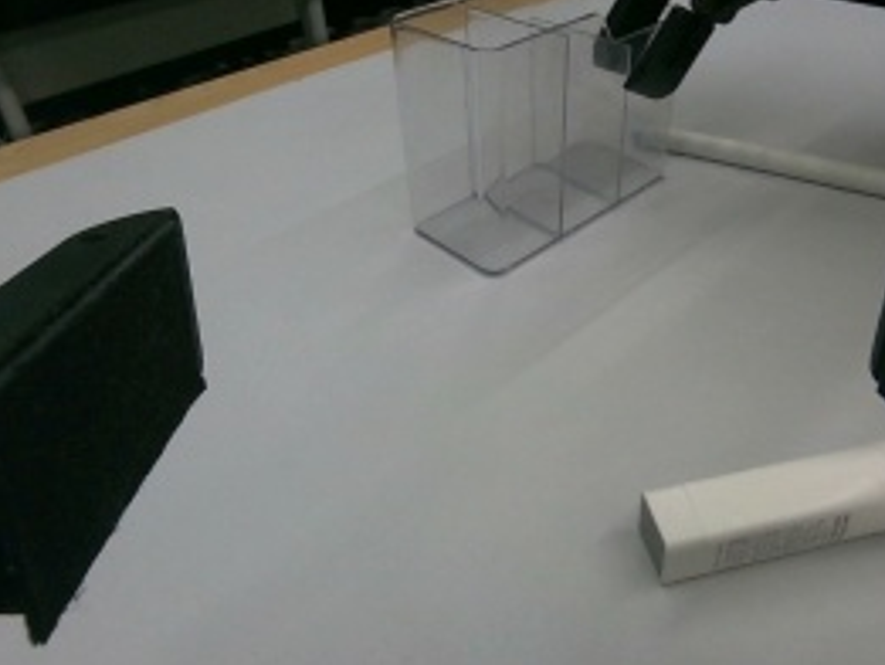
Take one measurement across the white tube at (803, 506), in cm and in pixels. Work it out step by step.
Physical span ≈ 2.3 cm
Edge pixels: (794, 463), (813, 549)
Apparent span = √((813 - 794)² + (549 - 463)²) = 88 px
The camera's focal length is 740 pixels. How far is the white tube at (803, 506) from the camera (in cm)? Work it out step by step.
Depth = focal length × physical span / apparent span = 740 × 2.3 / 88 = 19.3 cm
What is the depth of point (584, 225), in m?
0.355
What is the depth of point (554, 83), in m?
0.299
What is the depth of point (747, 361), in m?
0.276
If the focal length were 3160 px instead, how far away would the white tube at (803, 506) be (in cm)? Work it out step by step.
Depth = focal length × physical span / apparent span = 3160 × 2.3 / 88 = 82.6 cm
